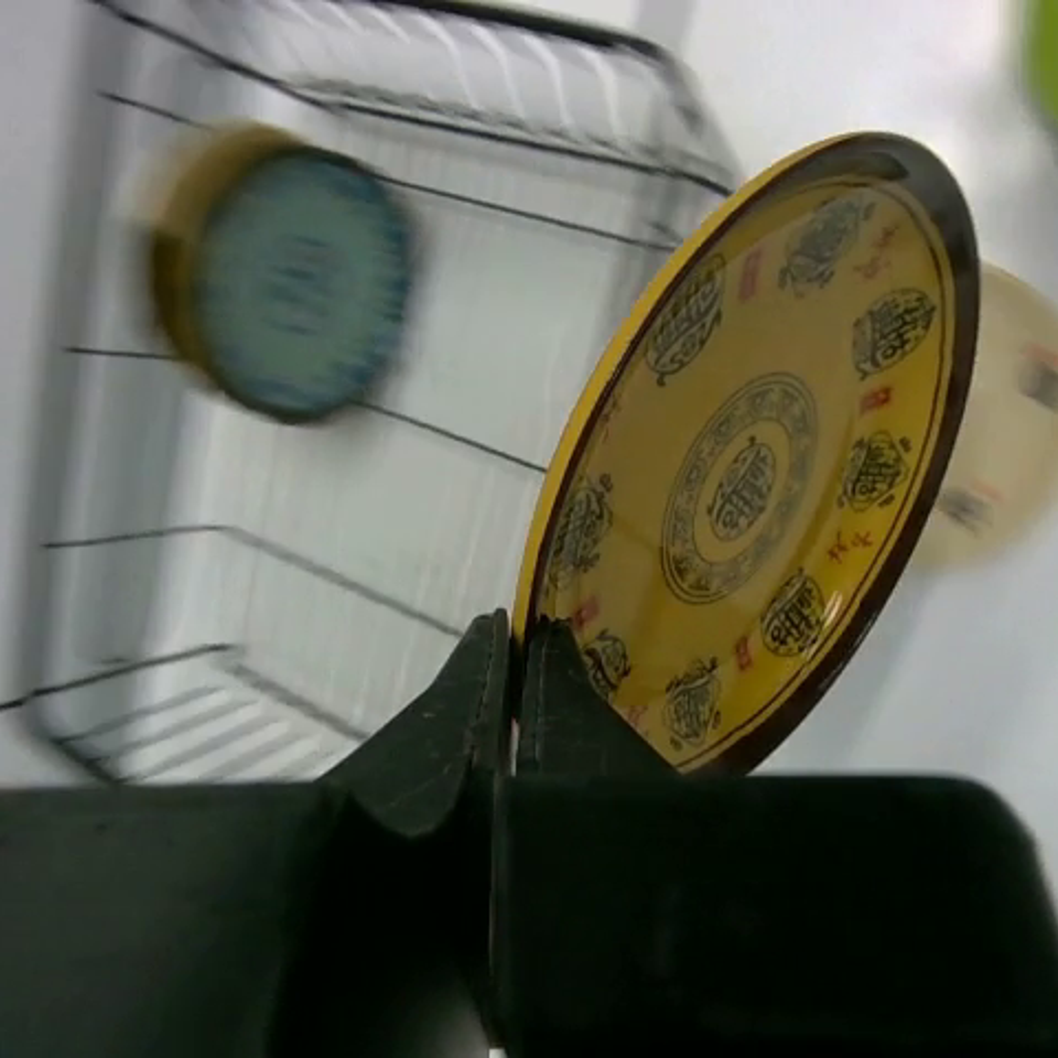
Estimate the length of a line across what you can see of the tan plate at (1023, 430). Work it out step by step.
Physical size ~ 12.3 cm
Edge pixels: (985, 555), (1045, 300)
Size in the image = sqrt((1045 - 985)**2 + (555 - 300)**2) = 262 px
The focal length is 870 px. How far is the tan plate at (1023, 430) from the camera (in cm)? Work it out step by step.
Depth = focal length * physical size / size in the image = 870 * 12.3 / 262 = 40.8 cm
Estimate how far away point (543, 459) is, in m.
0.52
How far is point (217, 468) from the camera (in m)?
0.64
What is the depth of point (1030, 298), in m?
0.40
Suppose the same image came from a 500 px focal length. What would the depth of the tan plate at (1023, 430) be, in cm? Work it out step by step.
Depth = focal length * physical size / size in the image = 500 * 12.3 / 262 = 23.5 cm
